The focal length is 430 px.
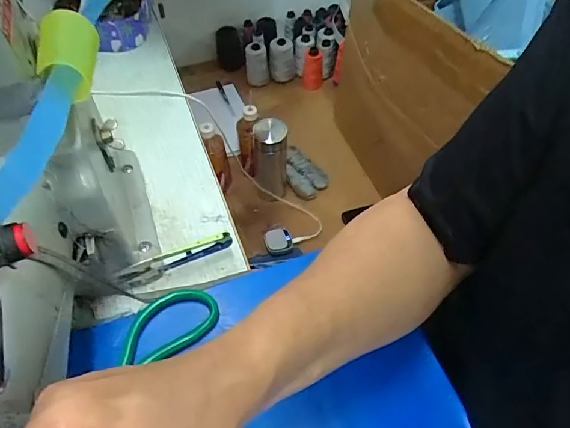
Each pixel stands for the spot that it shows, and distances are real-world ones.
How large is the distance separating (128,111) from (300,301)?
0.439 meters

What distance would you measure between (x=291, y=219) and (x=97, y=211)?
25.99 inches

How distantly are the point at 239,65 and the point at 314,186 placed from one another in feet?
1.910

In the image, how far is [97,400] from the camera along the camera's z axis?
187 millimetres

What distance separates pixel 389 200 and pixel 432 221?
0.041m

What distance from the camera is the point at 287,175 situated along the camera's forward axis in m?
1.005

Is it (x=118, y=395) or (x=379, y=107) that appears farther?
(x=379, y=107)

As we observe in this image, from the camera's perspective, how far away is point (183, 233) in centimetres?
48.1

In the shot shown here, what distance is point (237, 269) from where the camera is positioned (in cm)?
45.8

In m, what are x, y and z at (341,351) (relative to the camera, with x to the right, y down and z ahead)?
(0.037, 0.090, 0.281)

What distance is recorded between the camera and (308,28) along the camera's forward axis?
1171 millimetres

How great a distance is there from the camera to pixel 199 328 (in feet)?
1.279

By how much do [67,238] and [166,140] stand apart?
0.262 m

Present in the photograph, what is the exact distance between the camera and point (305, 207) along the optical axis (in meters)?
1.000

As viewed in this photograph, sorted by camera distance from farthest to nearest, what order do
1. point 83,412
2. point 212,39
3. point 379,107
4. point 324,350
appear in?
point 212,39 > point 379,107 > point 324,350 > point 83,412

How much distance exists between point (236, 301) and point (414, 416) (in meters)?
0.187

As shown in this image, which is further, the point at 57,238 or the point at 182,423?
the point at 57,238

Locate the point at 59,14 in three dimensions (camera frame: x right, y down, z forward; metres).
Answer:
(-0.162, -0.144, 0.308)

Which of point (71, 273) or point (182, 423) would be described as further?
point (71, 273)

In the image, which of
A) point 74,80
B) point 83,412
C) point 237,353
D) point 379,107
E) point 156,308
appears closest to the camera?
point 83,412

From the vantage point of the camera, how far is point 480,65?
0.584m

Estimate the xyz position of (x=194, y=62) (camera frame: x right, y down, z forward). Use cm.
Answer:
(-26.2, -43.8, 124.1)

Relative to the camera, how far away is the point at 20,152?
0.300 meters
